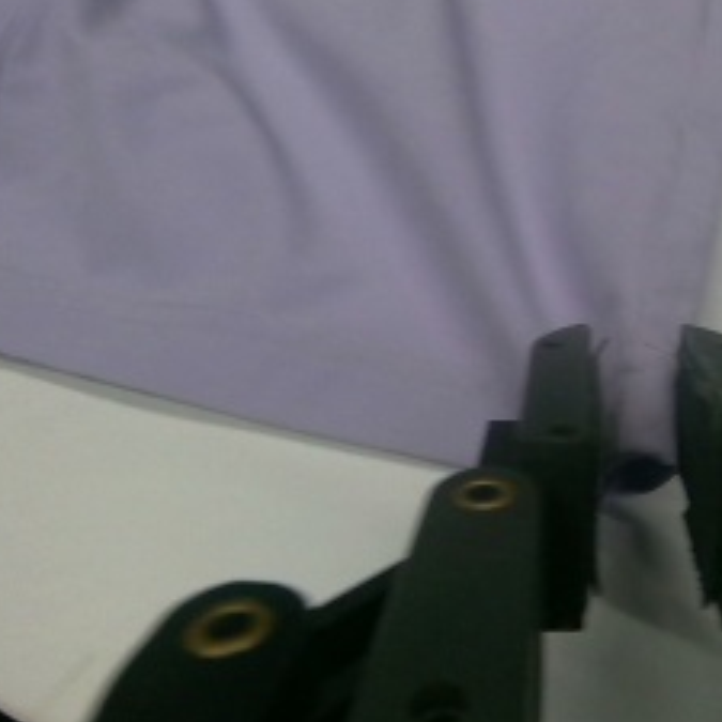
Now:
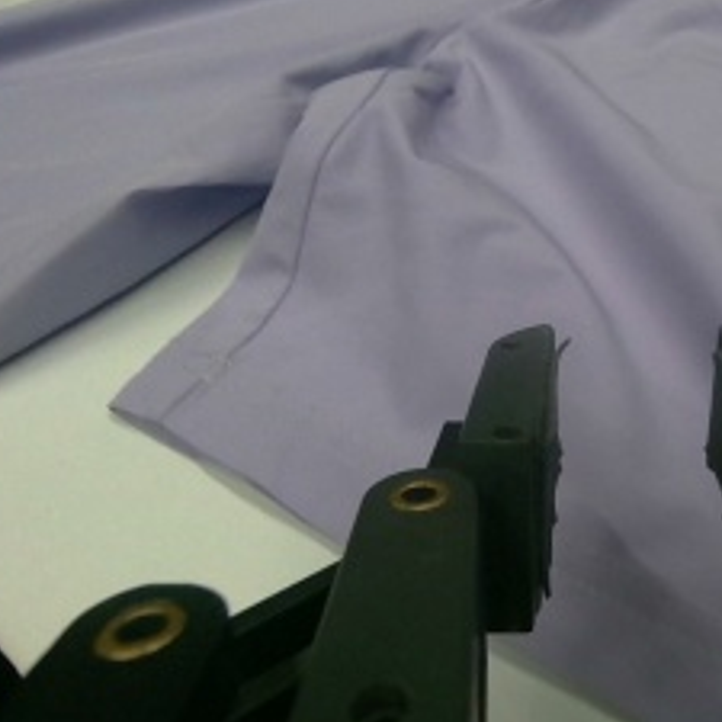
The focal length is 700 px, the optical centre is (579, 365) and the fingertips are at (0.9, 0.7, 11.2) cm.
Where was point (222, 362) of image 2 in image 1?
out of view
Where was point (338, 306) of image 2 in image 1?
[33, 183]
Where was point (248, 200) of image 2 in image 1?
out of view
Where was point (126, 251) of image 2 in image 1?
out of view
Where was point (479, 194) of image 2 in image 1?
[156, 57]
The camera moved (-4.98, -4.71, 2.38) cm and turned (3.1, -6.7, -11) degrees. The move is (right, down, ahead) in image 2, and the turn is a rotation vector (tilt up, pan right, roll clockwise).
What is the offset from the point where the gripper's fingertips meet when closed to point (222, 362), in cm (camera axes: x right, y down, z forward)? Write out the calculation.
Match in image 1: out of view, so can't triangulate
Depth by eye ≈ 16.7 cm
Right of the camera = (x − centre x) × depth ÷ focal length = (222 − 579) × 16.7 ÷ 700 = -8.5 cm
Down from the camera = (y − centre y) × depth ÷ focal length = (362 − 365) × 16.7 ÷ 700 = -0.1 cm
Offset = (right, down, depth) − fingertips = (-8.5, -0.1, 16.7) − (0.9, 0.7, 11.2) = (-9.4, -0.8, 5.5) cm
Is that point where the fingertips would close? no
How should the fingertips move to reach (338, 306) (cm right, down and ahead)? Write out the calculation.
Match in image 1: (33, 183)
Lens distortion: small
With the camera's turn undone = (33, 183) rotated by (-3.1, 6.7, 11) degrees = (197, 151)
Disparity in y = 151 − 306 = -155 px
Pixels from centre = 151 − 365 = -214 px
Depth = (focal length × move down − pixels from centre × move ahead) ÷ disparity = (700 × (-4.71) − (-214) × 2.38) ÷ (-155) = (-3297 − (-509.32)) ÷ (-155) = -2787.68 ÷ (-155) = 18.0 cm
Right of the camera = (x − centre x) × depth ÷ focal length = (338 − 579) × 18.0 ÷ 700 = -6.2 cm
Down from the camera = (y − centre y) × depth ÷ focal length = (306 − 365) × 18.0 ÷ 700 = -1.5 cm
Offset = (right, down, depth) − fingertips = (-6.2, -1.5, 18.0) − (0.9, 0.7, 11.2) = (-7.1, -2.2, 6.8) cm
Is that point where the fingertips would close? no
